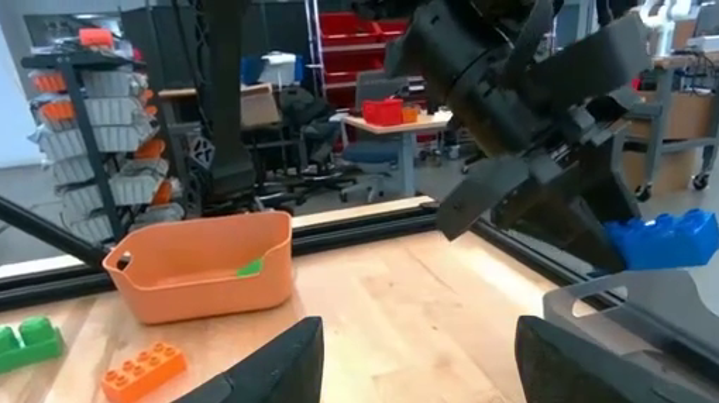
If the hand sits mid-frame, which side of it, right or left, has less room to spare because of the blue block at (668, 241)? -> right
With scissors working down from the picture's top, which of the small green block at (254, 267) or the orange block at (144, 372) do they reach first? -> the small green block
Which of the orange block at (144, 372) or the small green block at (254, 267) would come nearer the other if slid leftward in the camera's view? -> the small green block
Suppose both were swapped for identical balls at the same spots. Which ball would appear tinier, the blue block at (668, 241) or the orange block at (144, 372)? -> the orange block
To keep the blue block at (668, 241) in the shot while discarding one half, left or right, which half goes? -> left
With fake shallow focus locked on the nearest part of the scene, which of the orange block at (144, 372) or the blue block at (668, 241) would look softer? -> the orange block
